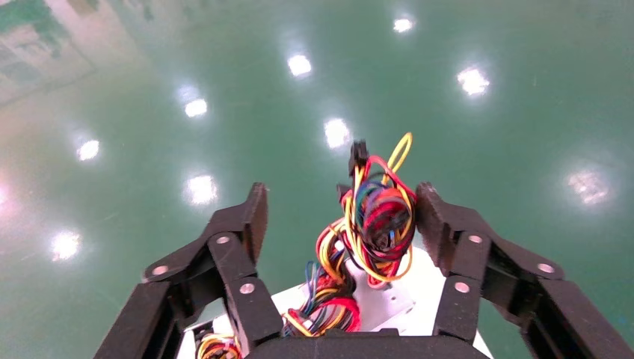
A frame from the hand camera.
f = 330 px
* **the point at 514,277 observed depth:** 97 millimetres
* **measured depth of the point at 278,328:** 74 millimetres
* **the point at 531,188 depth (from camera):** 283 millimetres
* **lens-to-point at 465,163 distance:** 307 millimetres
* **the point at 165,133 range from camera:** 397 millimetres
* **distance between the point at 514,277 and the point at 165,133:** 398 millimetres
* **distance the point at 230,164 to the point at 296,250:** 127 millimetres
